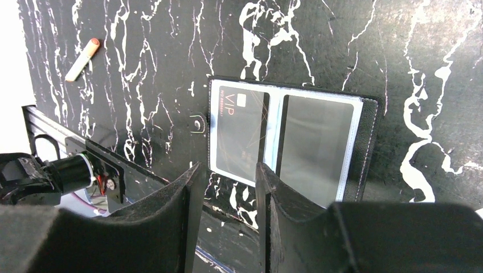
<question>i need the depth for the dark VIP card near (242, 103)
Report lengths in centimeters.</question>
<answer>22.3 centimeters</answer>
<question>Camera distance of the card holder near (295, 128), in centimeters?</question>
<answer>19.8 centimeters</answer>
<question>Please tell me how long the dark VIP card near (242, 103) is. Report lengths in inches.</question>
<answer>3.3 inches</answer>
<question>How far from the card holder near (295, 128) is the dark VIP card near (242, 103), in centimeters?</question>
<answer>5.4 centimeters</answer>
